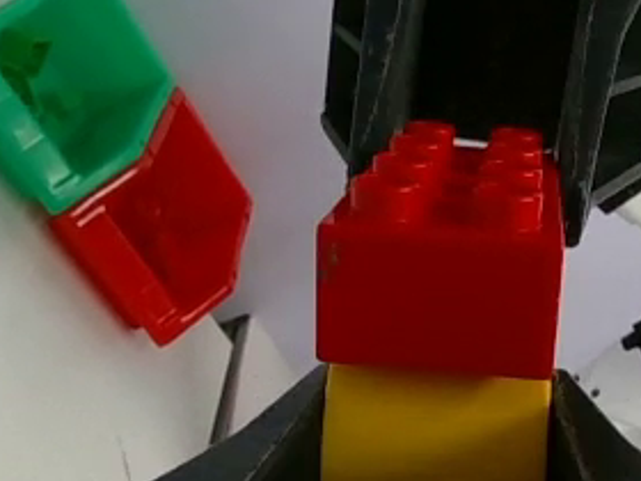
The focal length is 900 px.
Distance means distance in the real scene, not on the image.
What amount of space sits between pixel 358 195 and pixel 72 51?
657 millimetres

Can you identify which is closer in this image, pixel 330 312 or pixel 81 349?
pixel 330 312

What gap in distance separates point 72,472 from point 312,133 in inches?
13.85

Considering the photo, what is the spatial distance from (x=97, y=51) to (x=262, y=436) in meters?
0.663

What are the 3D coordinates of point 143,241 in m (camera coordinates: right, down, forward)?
(-0.135, 0.002, 0.734)

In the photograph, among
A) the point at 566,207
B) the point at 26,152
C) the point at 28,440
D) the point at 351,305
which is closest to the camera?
the point at 351,305

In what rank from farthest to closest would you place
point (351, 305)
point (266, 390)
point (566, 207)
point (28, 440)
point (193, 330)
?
point (266, 390) → point (193, 330) → point (28, 440) → point (566, 207) → point (351, 305)

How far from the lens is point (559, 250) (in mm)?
109

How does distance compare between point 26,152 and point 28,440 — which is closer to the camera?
point 28,440

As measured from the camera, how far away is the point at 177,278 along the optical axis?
0.713 metres

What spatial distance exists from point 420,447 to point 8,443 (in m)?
0.450

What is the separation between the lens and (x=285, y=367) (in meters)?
0.901

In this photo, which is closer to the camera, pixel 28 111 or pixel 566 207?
pixel 566 207

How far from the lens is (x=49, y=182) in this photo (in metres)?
0.609

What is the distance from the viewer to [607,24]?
0.168 metres

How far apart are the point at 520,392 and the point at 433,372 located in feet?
0.040

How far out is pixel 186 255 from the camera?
736 millimetres

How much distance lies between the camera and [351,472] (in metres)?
0.122

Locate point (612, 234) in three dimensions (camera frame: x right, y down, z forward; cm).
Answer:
(27.9, -0.6, 82.9)

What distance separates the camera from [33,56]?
676mm

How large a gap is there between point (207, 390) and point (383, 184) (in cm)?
65.9

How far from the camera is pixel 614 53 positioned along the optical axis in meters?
0.165

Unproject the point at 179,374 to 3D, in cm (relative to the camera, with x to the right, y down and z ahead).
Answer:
(-10.7, 10.6, 72.7)
